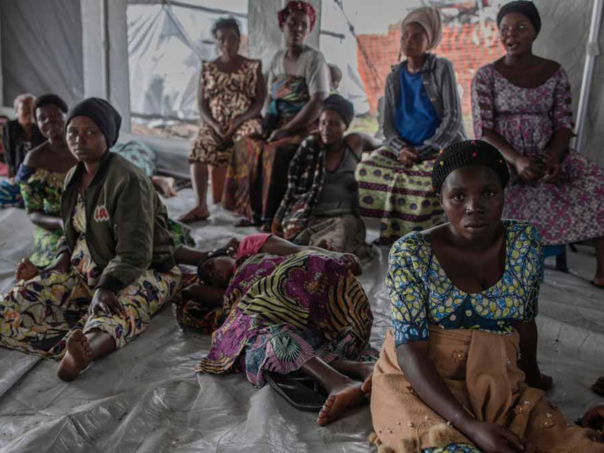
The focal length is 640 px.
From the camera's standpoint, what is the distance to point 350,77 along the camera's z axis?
5256mm

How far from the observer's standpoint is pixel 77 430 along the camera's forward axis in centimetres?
197

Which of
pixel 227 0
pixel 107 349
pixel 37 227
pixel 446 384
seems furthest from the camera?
pixel 227 0

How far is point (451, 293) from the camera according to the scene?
1.75 metres

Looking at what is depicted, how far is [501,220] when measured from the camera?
1.88 metres

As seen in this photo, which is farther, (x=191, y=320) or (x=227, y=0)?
(x=227, y=0)

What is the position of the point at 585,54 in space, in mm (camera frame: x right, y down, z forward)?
(1781, -1081, 4018)

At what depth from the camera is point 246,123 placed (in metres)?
4.96

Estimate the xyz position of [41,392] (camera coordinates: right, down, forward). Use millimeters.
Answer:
(-940, 599, 2280)

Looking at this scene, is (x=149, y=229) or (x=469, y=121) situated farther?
(x=469, y=121)

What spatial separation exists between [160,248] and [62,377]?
81 cm

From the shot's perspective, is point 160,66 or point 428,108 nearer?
point 428,108

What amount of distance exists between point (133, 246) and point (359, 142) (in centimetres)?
196

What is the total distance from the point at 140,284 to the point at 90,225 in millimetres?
345

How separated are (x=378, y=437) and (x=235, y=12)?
4.81 m

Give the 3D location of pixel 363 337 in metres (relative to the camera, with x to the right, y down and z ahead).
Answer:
(0.24, 0.42, 2.42)

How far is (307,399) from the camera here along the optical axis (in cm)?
209

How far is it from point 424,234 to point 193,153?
3.47 m

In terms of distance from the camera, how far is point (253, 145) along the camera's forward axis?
15.5 ft

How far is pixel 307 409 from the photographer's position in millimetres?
2030

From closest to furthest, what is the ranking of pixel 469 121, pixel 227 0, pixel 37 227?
pixel 37 227 < pixel 469 121 < pixel 227 0

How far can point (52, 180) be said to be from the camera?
3440mm

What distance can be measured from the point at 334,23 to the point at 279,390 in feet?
12.4
